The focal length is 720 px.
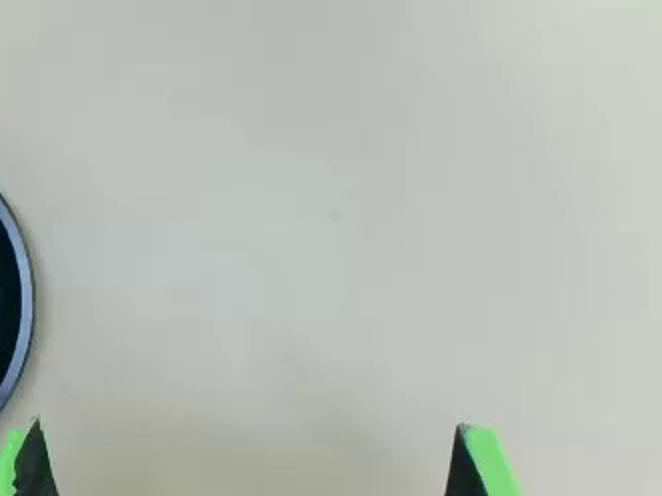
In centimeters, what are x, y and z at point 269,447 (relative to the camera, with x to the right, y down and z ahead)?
(-2.1, 6.9, 24.3)

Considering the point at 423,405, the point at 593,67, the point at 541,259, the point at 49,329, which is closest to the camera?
the point at 49,329

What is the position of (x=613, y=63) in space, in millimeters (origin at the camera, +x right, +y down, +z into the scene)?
(132, -84, 307)

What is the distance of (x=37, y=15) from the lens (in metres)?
0.245

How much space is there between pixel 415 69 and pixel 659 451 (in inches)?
7.60

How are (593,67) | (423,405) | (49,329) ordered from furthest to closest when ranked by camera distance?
1. (593,67)
2. (423,405)
3. (49,329)

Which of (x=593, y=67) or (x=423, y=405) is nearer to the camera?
(x=423, y=405)

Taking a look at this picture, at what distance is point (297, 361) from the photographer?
0.822 feet

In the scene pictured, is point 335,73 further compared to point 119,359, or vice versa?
point 335,73

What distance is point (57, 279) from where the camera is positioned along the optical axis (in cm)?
23.4

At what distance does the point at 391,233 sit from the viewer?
266 mm

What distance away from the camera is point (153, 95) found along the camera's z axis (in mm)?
252

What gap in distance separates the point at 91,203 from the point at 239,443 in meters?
0.098

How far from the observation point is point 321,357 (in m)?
0.253

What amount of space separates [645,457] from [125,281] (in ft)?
0.741

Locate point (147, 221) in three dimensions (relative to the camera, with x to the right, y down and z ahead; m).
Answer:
(-0.064, -0.009, 0.244)

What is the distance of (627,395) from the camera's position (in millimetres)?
283

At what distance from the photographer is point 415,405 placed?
259 mm

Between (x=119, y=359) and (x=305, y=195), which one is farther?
(x=305, y=195)

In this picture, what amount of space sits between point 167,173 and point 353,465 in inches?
4.87

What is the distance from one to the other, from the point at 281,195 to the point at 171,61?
65 mm

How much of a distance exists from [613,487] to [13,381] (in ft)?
0.781

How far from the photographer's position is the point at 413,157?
274 millimetres
